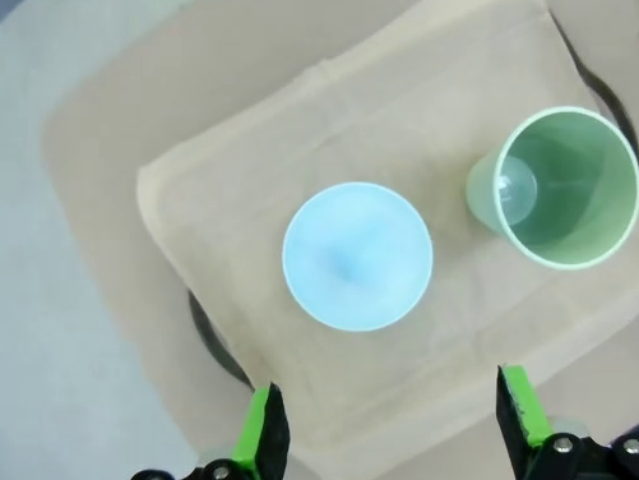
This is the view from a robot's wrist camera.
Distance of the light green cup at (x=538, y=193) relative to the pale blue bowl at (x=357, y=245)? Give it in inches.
6 in
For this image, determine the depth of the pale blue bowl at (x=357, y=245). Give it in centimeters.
36 cm
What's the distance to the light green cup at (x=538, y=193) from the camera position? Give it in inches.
14 in
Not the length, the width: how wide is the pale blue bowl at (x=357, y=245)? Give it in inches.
5 in
